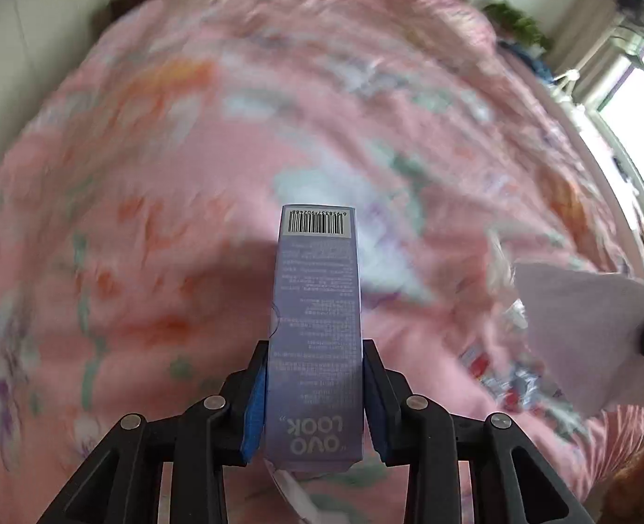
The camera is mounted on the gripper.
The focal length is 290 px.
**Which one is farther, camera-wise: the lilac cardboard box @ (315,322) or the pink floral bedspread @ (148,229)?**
The pink floral bedspread.

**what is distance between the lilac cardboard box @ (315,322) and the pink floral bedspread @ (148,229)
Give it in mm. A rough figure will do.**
Approximately 106 mm.

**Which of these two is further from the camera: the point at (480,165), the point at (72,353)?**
The point at (480,165).

